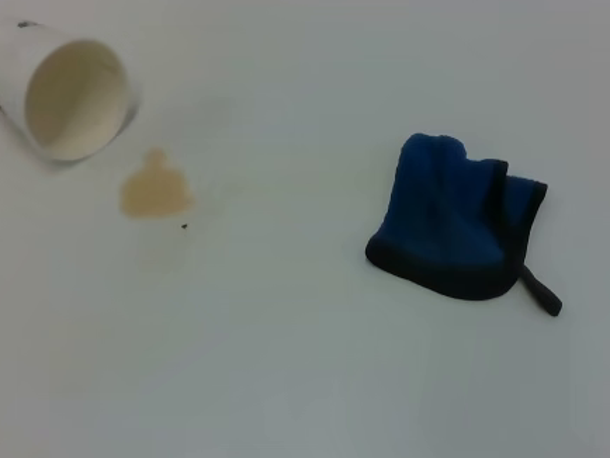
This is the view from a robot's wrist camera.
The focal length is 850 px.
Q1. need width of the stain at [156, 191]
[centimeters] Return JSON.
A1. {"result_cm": 5.1}

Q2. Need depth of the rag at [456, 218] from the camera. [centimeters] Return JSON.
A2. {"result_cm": 57.7}

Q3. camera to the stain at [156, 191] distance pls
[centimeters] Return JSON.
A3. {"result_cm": 62.0}

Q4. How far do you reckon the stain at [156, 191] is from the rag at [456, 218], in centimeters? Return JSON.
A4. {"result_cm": 21.5}

